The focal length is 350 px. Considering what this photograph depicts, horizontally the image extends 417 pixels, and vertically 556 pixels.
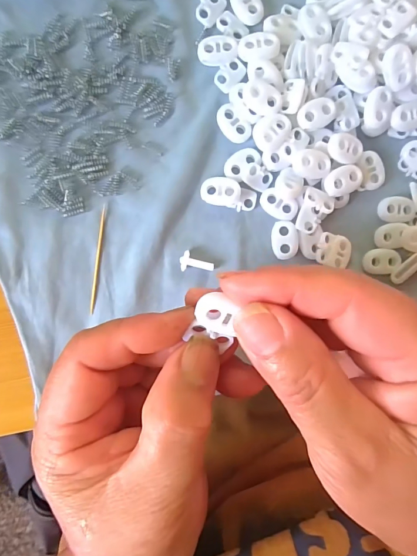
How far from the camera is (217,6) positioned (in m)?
0.193

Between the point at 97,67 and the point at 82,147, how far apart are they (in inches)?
1.75

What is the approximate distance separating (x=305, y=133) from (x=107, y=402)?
169mm

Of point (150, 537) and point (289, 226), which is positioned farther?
point (289, 226)

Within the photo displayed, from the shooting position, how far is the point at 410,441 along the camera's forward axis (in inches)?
4.15

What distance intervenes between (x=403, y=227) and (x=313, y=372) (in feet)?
0.457

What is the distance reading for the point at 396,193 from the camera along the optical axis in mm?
208

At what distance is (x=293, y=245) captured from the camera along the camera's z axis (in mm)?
199

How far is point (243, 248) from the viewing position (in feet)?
0.667

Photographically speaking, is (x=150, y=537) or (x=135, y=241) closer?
(x=150, y=537)

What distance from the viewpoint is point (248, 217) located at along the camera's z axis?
20.3 centimetres

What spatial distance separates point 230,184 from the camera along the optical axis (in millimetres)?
193

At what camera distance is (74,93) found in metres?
0.188

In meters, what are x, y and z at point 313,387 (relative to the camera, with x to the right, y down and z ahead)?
(0.032, 0.033, 0.105)

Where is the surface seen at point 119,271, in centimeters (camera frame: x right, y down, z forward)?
(-5.1, -0.4, 19.8)

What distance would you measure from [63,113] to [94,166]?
0.106ft

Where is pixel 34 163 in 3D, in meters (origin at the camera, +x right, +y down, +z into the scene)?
(-0.095, -0.062, 0.189)

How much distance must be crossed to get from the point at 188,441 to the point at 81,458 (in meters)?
0.039

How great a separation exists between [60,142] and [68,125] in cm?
1.0

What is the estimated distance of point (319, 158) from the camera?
0.190 m

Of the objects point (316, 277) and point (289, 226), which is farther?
point (289, 226)
